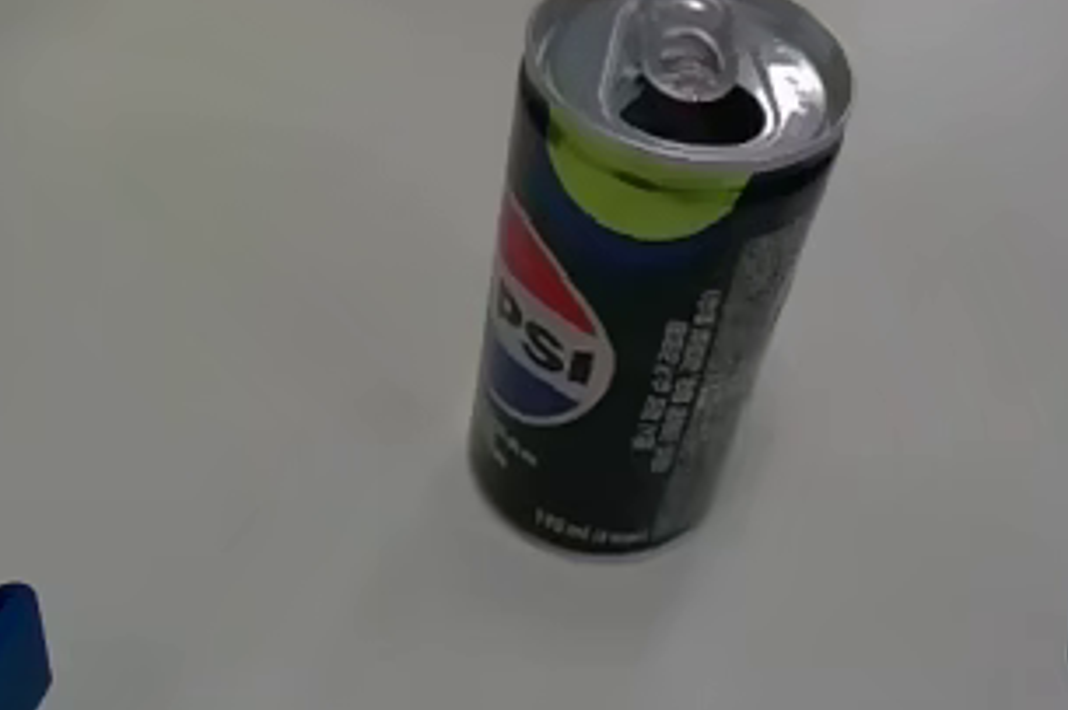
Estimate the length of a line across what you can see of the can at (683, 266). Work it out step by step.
Actual span ~ 4.8 cm
Opposite edges: (500, 236), (790, 284)
Span in pixels = sqrt((790 - 500)**2 + (284 - 236)**2) = 294 px
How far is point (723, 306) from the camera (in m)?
0.219
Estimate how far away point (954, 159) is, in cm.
37.4
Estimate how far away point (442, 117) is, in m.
0.358
